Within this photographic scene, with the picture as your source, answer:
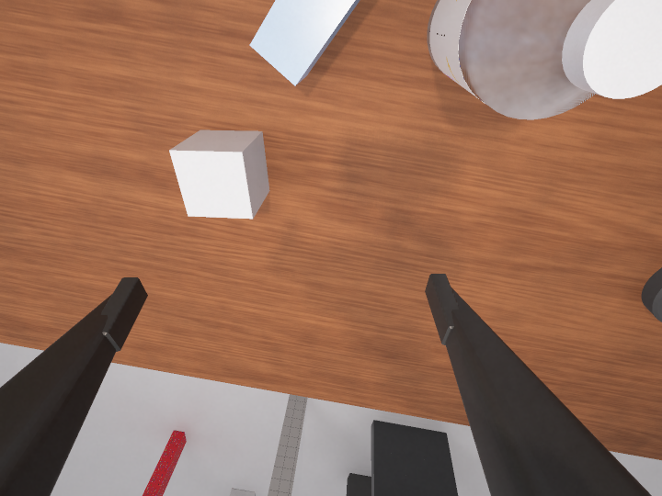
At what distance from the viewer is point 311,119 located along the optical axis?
0.290m

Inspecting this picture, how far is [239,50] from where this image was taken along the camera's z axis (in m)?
0.265

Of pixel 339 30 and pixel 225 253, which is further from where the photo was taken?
pixel 225 253

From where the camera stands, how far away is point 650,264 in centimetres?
33.8

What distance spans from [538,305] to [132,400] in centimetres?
227.1

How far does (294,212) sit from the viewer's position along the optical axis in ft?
1.130

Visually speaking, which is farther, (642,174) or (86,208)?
(86,208)

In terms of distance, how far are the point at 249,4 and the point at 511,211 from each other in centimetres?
28.6

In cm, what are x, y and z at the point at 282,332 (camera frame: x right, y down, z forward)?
(-6.6, 11.6, 45.3)

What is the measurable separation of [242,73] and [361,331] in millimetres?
320

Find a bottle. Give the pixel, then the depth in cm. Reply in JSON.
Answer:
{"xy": [535, 48], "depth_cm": 11.9}

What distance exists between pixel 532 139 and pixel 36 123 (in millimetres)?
454

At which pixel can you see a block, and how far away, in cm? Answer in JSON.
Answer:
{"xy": [300, 33], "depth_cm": 21.3}

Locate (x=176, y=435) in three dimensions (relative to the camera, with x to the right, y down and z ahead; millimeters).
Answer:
(-971, 1185, 2097)

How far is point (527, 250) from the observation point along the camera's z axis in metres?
0.343

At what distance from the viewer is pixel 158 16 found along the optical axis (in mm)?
258

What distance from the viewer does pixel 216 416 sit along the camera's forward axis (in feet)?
6.479

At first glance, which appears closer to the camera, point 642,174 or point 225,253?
point 642,174

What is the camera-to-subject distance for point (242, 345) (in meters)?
0.477
